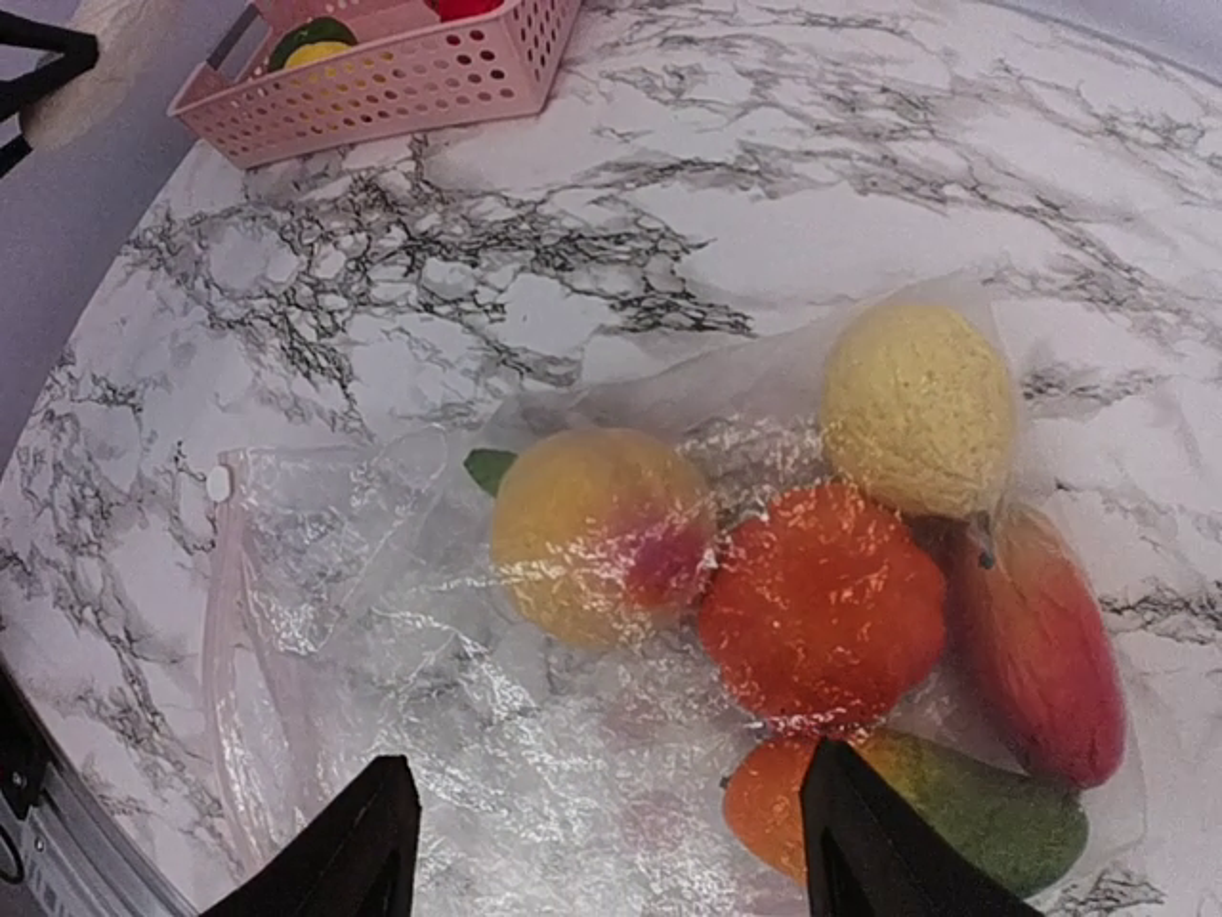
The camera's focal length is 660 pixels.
1. If the yellow fruit at (604, 524) were in the middle of the frame, which direction, right or left, would the camera turn to put the orange toy fruit at (821, 612) there instead?
right
2. Which half, bottom or top, does the pink basket at (417, 75) occupy after the frame is given a three-quarter turn anticlockwise?
top
3. From the camera's view, the space between the orange toy fruit at (821, 612) and the yellow fruit at (604, 524) lies on which side of the yellow fruit at (604, 524), right or left?
right
